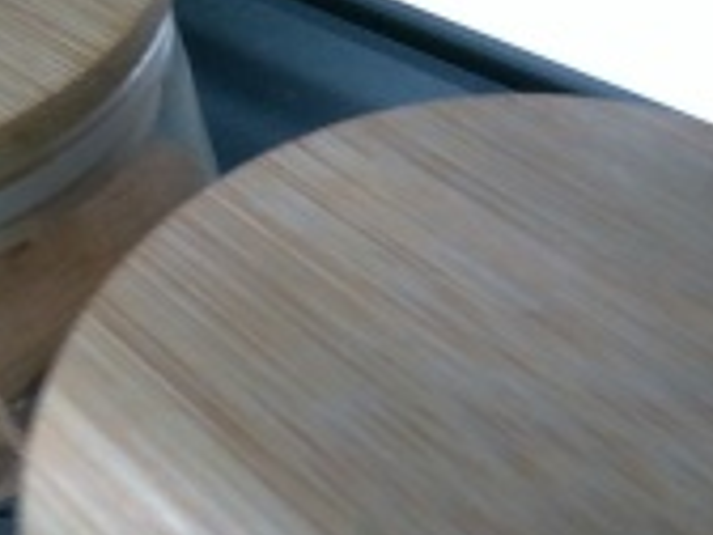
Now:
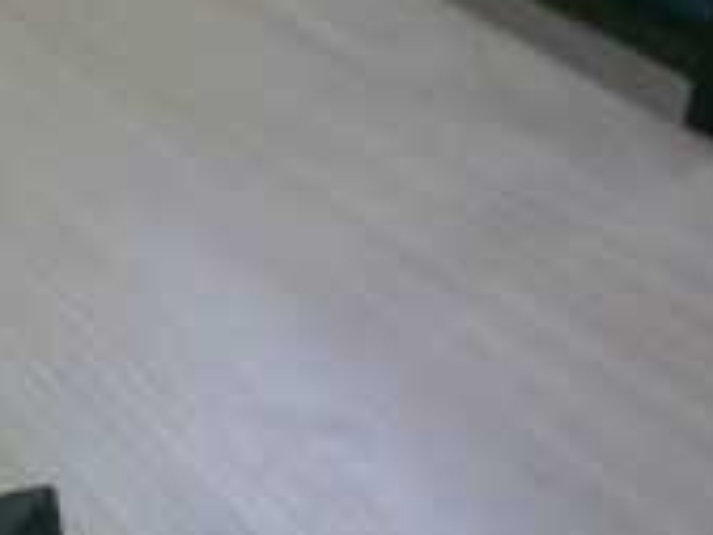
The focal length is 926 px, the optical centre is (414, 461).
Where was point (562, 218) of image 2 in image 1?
out of view
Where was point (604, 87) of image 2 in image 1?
out of view
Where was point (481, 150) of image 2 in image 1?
out of view
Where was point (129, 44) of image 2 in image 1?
out of view
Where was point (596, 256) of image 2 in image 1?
out of view
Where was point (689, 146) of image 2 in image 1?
out of view
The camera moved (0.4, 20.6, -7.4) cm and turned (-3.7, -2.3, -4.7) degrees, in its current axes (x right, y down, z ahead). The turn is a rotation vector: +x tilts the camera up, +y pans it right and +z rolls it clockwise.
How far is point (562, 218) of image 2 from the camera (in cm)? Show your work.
In image 1: out of view, so can't triangulate
Depth by eye: about 14.8 cm
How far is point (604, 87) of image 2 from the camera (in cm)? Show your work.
In image 1: out of view, so can't triangulate
Depth by eye: about 16.4 cm
